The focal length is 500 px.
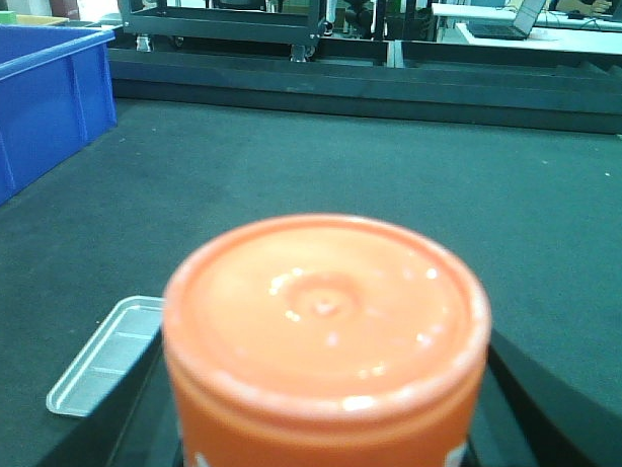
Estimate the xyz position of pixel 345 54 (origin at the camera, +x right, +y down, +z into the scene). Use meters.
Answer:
(0.138, -0.706, 1.952)

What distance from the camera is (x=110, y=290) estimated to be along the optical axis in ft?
1.773

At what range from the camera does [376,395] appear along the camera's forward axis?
68 millimetres

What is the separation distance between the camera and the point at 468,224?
2.226 ft

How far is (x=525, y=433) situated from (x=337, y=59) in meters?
1.940

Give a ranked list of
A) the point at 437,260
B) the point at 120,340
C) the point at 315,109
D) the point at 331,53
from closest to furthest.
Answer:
1. the point at 437,260
2. the point at 120,340
3. the point at 315,109
4. the point at 331,53

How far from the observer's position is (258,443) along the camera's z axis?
6.9 centimetres

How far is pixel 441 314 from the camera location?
0.081m

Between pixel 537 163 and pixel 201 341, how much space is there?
89.7 centimetres

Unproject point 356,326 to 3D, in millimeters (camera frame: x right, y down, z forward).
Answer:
(7, 14, 78)

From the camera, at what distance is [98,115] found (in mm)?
897

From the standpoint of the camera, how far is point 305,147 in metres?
0.904

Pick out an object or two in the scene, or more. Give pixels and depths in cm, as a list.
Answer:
- orange capacitor (324, 314): 8.0 cm

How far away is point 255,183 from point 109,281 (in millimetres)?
286

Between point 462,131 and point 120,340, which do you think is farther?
point 462,131

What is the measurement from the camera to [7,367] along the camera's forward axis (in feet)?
1.457

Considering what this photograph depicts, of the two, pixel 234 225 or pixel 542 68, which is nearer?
pixel 234 225
